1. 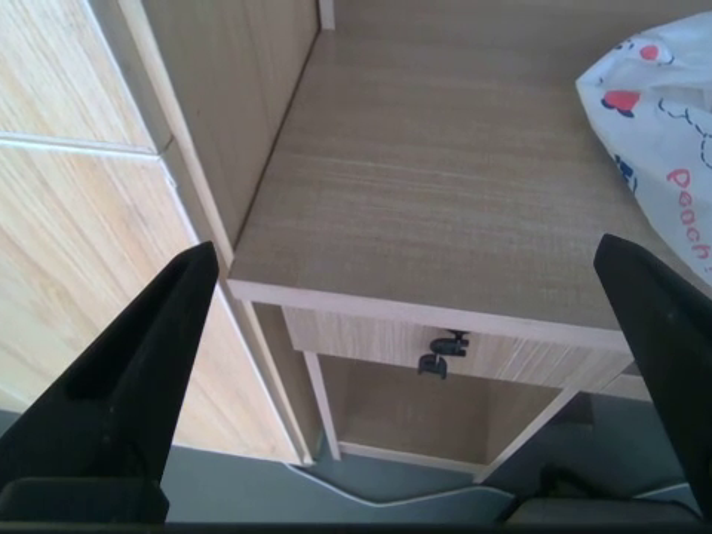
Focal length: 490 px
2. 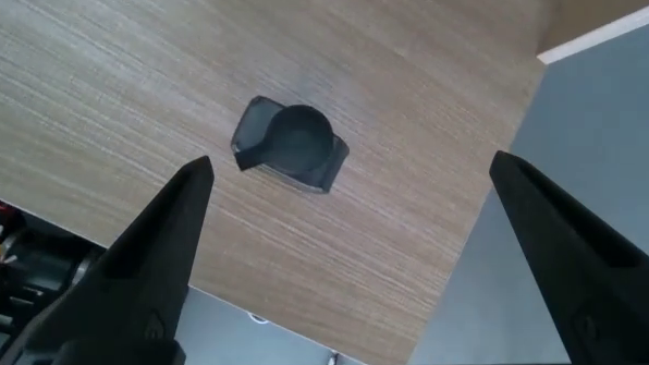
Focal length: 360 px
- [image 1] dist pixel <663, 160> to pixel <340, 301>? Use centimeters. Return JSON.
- {"value_cm": 25.1}
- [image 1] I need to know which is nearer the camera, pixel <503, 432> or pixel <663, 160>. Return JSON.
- {"value": "pixel <663, 160>"}
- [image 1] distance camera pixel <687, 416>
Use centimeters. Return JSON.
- {"value_cm": 9.2}
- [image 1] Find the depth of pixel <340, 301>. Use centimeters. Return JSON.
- {"value_cm": 36.0}
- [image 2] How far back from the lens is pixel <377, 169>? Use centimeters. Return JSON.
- {"value_cm": 32.4}
